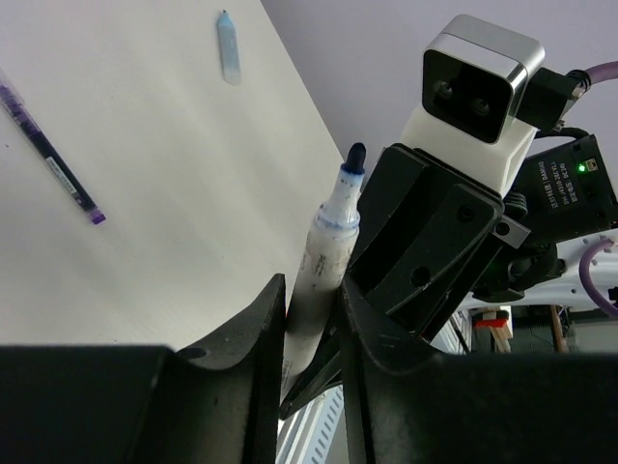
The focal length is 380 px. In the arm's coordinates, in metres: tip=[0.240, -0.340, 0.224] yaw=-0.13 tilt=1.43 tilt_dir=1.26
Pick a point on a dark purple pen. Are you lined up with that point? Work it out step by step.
Dark purple pen: at (12, 101)
Going straight down, the gripper lands at: (72, 342)
Gap right in the picture ≈ -0.087 m
Gap up in the picture ≈ 0.153 m
Picture right, in the arm's axes = (cos(yaw), sin(yaw)) = (cos(-0.13), sin(-0.13)) = (0.992, -0.130)
Picture up, in the arm's axes = (-sin(yaw), cos(yaw)) = (0.130, 0.992)
Move = gap right * picture right + gap up * picture up = -0.087 * (0.992, -0.130) + 0.153 * (0.130, 0.992) = (-0.066, 0.163) m
New position = tip + move = (0.240, -0.340) + (-0.066, 0.163) = (0.174, -0.177) m
Length of the move = sqrt((-0.066)^2 + 0.163^2) = 0.176 m
Lined up (within 0.02 m)? 0.176 >= 0.02, so no
